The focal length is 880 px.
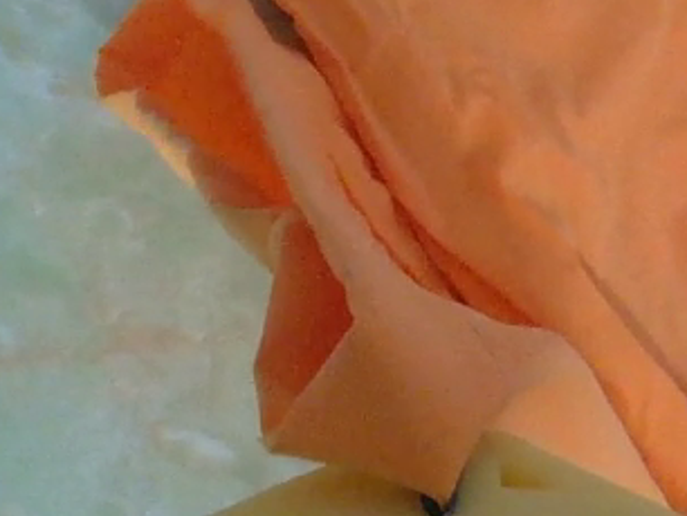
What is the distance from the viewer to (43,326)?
1.011 ft

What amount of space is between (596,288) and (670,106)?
0.472 feet

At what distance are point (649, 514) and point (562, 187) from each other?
34.6 cm

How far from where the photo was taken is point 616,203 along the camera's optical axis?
43.4cm

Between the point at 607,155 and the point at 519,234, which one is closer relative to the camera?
the point at 519,234

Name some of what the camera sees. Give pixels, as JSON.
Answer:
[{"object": "leg hem", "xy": [414, 400]}]

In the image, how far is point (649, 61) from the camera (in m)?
0.46

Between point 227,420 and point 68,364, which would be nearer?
point 68,364

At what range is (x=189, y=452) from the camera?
1.089ft

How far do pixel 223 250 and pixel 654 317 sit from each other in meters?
0.23

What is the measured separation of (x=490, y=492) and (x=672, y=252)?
411 mm

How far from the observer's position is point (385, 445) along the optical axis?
84 mm

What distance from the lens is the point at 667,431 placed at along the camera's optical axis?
388 mm

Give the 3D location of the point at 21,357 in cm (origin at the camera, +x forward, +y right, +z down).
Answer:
(30.4, -10.4, 3.2)

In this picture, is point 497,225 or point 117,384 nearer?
point 117,384

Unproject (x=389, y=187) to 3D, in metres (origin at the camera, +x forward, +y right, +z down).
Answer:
(0.356, 0.019, -0.029)

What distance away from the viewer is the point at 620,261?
429 mm

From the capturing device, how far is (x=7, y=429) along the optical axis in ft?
0.99
